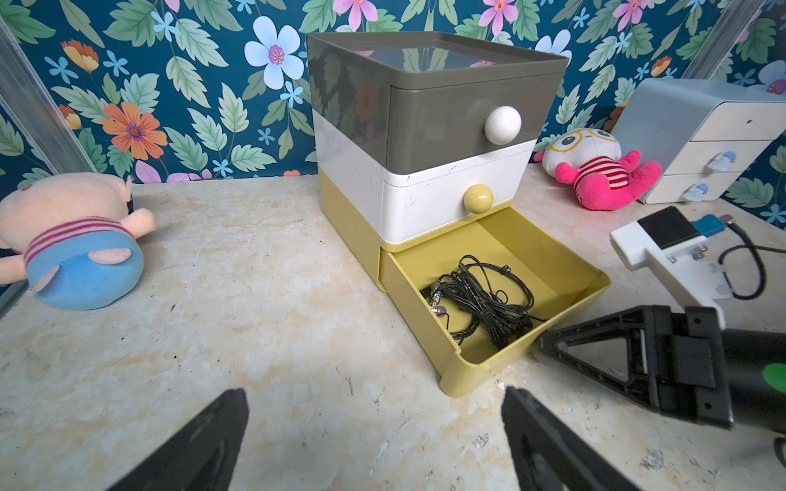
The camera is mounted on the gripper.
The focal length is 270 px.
From fingertips to the yellow knob, what's the distance in mm? Digits only.
224
From fingertips to the drawer at (503, 239), what's the distance in mm? Digits only.
338
